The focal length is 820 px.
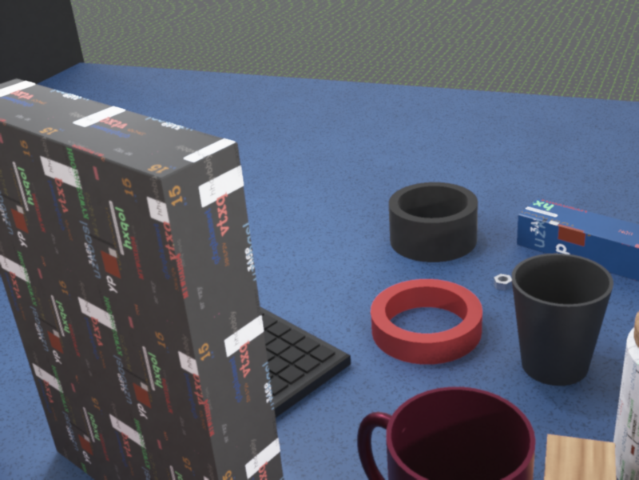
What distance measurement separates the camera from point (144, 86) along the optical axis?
4.805 ft

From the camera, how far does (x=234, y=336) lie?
0.47 m

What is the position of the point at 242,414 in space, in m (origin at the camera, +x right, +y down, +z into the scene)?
(-0.046, 0.105, 0.491)

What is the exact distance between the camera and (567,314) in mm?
639

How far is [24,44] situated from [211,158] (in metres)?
1.21

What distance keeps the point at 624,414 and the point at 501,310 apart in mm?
234

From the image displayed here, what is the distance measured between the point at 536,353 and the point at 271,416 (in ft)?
0.87

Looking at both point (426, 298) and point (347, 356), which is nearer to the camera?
point (347, 356)

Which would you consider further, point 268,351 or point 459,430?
point 268,351

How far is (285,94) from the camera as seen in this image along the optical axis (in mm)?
1370

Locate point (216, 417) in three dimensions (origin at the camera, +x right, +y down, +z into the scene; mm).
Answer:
(-59, 102, 473)

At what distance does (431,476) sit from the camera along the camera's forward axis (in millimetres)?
564

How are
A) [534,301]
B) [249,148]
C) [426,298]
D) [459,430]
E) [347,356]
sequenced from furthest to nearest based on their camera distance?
1. [249,148]
2. [426,298]
3. [347,356]
4. [534,301]
5. [459,430]

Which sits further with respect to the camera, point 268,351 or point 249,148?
point 249,148

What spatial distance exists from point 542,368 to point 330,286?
0.812 ft

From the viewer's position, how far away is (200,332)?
443mm

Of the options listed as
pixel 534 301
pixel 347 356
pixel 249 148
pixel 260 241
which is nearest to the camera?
pixel 534 301

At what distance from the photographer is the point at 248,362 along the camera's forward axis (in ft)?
1.58

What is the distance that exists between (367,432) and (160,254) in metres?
0.21

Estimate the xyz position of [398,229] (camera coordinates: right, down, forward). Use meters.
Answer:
(0.084, -0.012, 0.878)

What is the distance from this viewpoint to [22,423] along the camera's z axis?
70.0cm

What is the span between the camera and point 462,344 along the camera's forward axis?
0.72m

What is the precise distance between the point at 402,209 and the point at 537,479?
1.270ft
